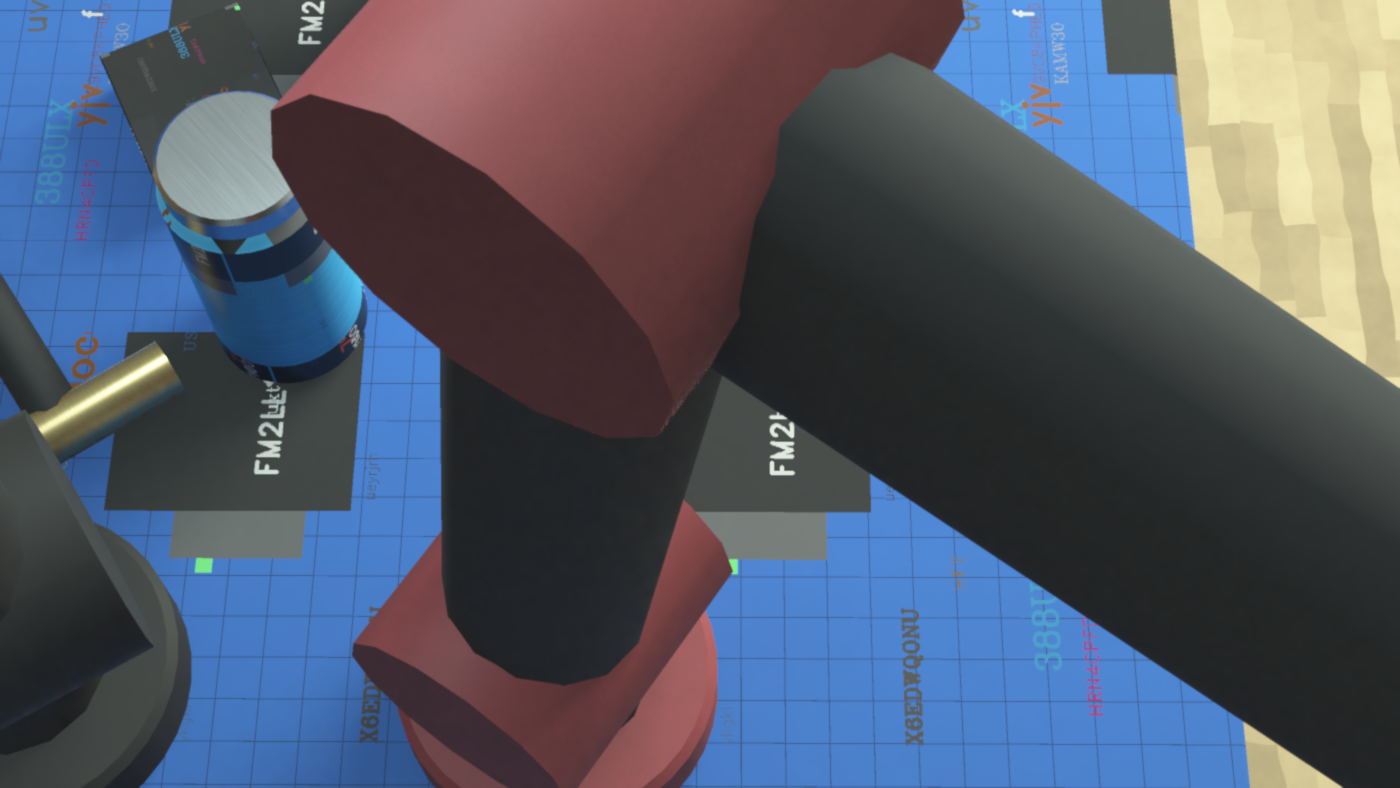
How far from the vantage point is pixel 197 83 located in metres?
1.079

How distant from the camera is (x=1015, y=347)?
1.483 feet

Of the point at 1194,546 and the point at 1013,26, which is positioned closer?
the point at 1194,546

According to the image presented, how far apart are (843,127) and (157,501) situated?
63.7 centimetres

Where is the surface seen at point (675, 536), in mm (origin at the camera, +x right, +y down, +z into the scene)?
(-9, 55, 856)

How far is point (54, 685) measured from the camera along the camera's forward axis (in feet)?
2.828

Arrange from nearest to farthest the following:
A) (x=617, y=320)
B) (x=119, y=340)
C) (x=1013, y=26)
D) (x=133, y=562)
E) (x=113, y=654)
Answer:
(x=617, y=320), (x=113, y=654), (x=133, y=562), (x=119, y=340), (x=1013, y=26)

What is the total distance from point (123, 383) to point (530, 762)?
0.992ft

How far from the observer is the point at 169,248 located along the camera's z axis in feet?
3.521

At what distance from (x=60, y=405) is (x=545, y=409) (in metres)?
0.566

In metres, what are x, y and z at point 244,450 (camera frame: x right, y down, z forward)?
(-0.210, 0.026, 1.026)

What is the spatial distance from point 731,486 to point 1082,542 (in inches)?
21.83

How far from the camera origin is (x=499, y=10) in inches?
17.04

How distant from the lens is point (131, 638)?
867 millimetres

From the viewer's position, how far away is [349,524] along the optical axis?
3.313ft

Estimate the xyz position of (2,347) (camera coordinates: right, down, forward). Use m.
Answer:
(-0.321, -0.021, 1.023)

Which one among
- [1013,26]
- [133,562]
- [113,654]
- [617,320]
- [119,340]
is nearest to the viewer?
[617,320]

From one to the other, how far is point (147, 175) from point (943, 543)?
16.84 inches

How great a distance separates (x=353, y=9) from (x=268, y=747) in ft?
1.270

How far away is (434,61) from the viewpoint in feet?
1.404

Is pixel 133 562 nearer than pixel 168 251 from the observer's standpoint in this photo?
Yes

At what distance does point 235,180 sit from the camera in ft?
3.005

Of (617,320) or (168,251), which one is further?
(168,251)
